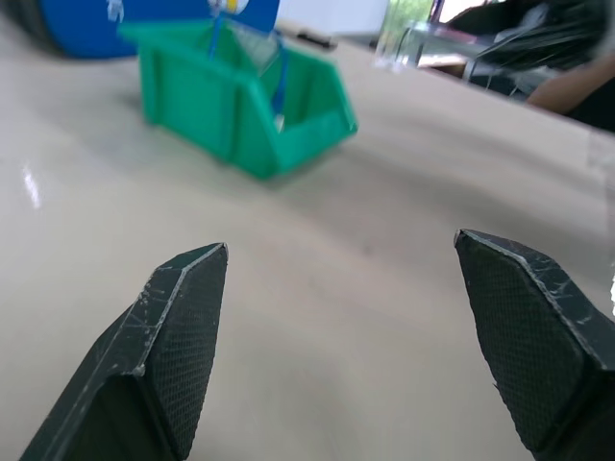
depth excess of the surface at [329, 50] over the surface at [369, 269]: 487 mm
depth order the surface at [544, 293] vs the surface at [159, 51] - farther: the surface at [159, 51]
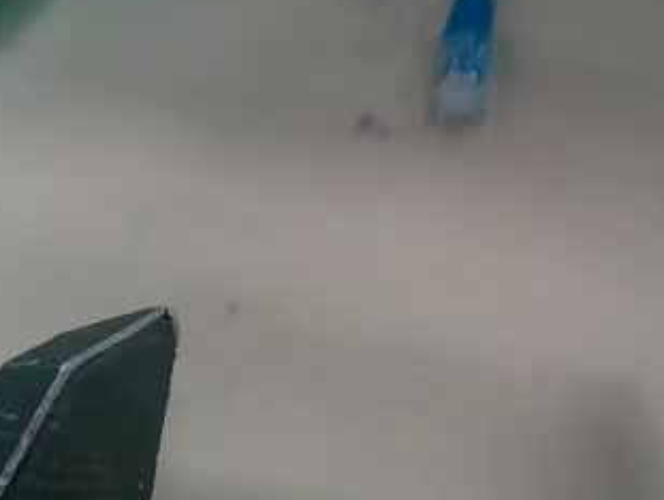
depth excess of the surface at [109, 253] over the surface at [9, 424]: 84 mm
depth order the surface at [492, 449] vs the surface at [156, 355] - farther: the surface at [492, 449]
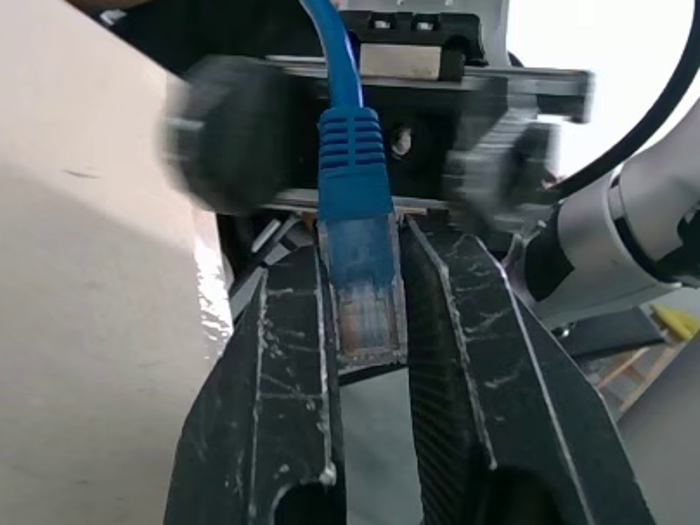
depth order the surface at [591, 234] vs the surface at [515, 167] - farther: the surface at [591, 234]
